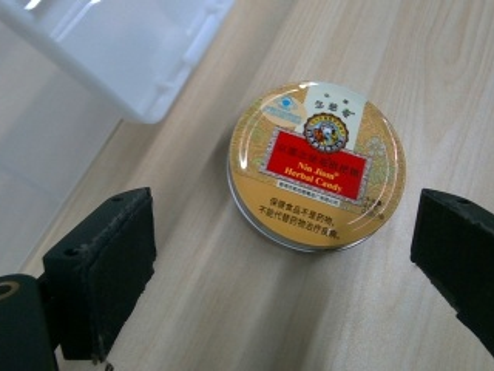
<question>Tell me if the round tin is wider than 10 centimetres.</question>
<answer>no</answer>
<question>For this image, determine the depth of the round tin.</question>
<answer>~13.2 centimetres</answer>
